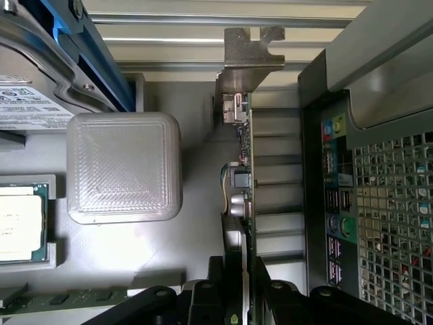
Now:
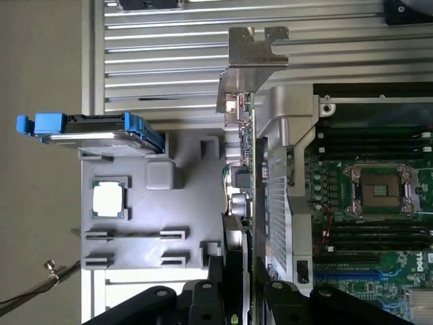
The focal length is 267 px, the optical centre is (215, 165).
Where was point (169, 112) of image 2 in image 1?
[142, 48]
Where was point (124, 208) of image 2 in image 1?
[47, 240]
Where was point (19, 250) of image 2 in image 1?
out of view
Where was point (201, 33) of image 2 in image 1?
out of view
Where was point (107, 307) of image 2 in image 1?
out of view
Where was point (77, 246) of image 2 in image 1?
hidden
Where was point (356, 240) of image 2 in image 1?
out of view
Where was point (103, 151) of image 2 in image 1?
out of view
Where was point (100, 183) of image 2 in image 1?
out of view
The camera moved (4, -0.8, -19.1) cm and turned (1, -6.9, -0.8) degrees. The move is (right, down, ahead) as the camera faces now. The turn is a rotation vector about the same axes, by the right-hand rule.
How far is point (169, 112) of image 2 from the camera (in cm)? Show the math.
In image 1: (142, 48)
Lens distortion: small
Corrected for the turn = (142, 48) rotated by (-1, 6.9, 0.8) degrees = (178, 56)
Disparity in y = 56 − 112 = -56 px
Pixels from centre = 56 − 165 = -109 px
Depth = (focal length × move down − pixels from centre × move ahead) ÷ disparity = (267 × (-0.8) − (-109) × (-19.1)) ÷ (-56) = (-213.6 − 2081.9) ÷ (-56) = -2295.5 ÷ (-56) = 41.0 cm
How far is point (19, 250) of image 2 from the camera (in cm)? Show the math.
In image 1: out of view, so can't triangulate
Estimated depth ≈ 129.1 cm
